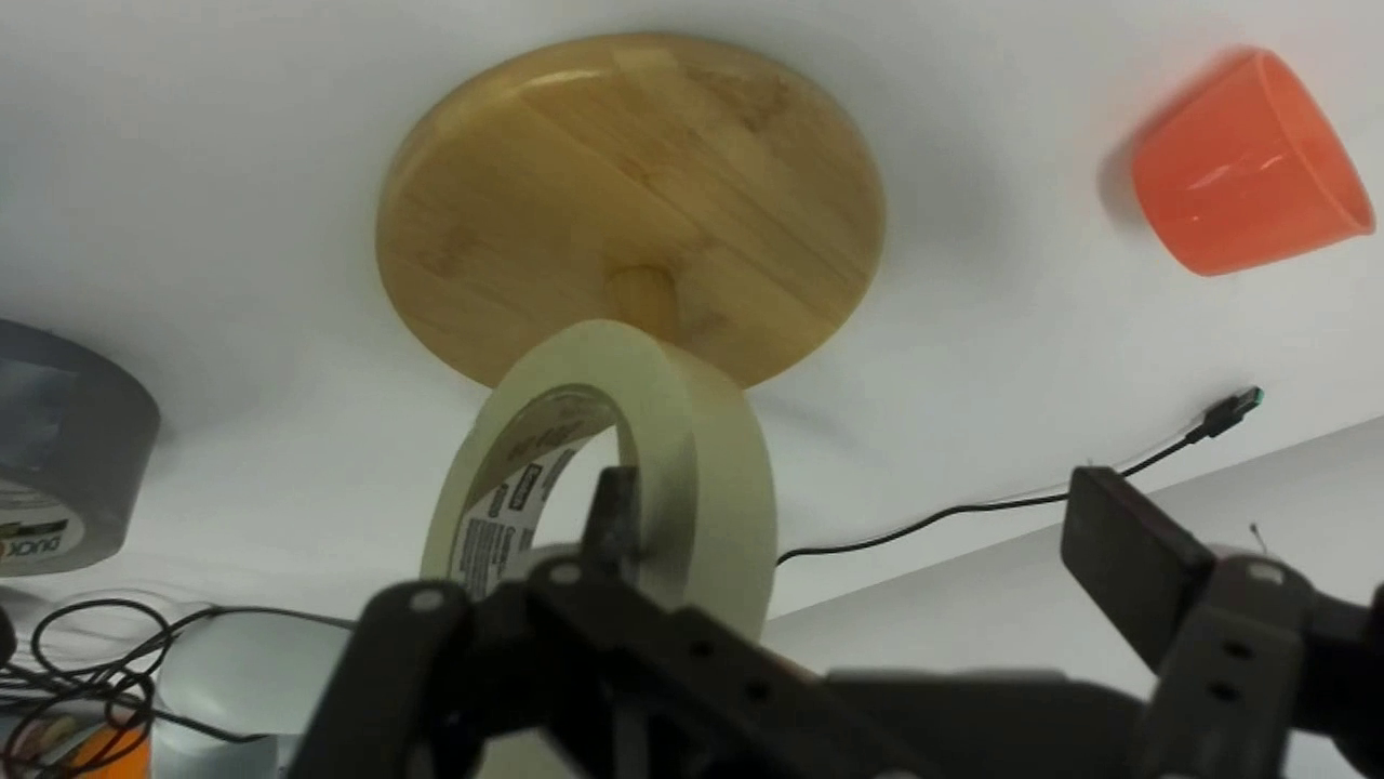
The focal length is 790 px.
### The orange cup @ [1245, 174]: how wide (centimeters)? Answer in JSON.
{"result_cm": 6}

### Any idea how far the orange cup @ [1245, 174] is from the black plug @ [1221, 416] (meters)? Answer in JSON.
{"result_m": 0.26}

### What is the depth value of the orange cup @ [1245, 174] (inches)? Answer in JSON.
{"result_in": 9}

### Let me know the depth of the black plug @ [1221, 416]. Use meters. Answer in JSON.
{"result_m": 0.43}

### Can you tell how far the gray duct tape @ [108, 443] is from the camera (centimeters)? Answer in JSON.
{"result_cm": 27}

